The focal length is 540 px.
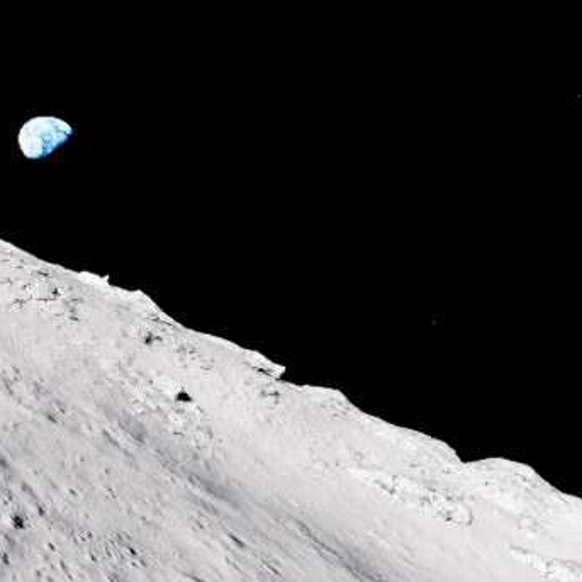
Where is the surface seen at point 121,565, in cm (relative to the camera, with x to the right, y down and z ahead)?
(-527, 866, 1616)

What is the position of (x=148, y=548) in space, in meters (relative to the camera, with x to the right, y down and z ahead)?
(-4.94, 9.09, 18.10)

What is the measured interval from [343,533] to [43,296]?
3072cm

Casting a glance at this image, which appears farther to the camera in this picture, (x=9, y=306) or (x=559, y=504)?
(x=559, y=504)

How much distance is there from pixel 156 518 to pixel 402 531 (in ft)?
87.1

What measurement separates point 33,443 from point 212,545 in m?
8.54

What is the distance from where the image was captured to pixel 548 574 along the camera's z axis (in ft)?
141

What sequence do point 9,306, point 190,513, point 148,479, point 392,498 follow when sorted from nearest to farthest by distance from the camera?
point 190,513, point 148,479, point 9,306, point 392,498

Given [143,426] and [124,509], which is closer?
[124,509]

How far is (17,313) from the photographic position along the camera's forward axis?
4119 centimetres

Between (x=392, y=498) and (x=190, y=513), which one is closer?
(x=190, y=513)

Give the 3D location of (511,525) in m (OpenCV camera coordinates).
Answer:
(21.97, 23.56, 50.77)

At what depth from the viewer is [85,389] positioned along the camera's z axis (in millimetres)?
35454

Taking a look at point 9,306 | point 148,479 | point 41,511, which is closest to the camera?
point 41,511

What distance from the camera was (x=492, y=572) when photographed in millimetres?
40226

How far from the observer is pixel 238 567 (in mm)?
20086

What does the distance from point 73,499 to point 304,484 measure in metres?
24.5

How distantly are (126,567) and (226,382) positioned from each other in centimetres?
3509

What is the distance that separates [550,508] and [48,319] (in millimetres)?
55339

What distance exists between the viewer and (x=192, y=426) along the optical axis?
38538 mm

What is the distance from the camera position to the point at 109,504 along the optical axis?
20.1 meters

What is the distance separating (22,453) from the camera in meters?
20.7

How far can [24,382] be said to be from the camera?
102ft
